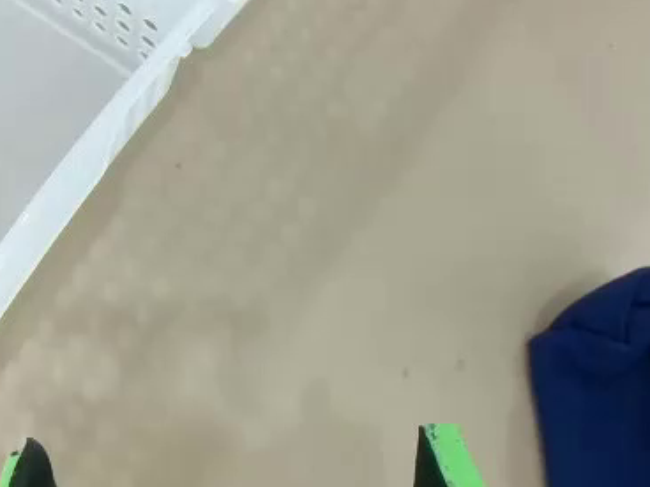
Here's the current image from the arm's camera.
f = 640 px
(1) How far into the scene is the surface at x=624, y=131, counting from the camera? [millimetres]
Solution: Its depth is about 293 millimetres.
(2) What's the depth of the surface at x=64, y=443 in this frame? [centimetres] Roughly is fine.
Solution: The depth is 25 centimetres.
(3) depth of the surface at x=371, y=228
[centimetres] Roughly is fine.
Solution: Close to 28 centimetres.
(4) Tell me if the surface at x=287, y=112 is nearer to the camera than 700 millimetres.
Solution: Yes
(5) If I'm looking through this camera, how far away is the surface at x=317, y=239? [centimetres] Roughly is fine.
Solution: 28 centimetres or so.
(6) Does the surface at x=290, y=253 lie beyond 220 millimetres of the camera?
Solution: Yes
